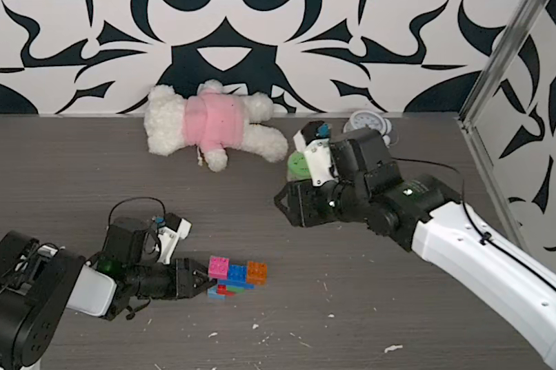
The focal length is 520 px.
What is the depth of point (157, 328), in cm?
91.0
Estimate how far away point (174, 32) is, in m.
1.105
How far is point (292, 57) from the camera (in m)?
1.158
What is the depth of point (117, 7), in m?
1.056
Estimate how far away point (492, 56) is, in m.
1.140
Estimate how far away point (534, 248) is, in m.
1.059
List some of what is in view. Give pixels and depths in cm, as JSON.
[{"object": "white plush toy pink shirt", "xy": [213, 120], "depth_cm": 109.8}]
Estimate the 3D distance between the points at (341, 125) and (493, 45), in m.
0.360
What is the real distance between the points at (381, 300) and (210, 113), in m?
0.494
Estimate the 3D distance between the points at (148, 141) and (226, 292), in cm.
37.5
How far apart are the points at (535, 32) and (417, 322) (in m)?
0.641
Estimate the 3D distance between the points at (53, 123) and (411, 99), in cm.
85.8
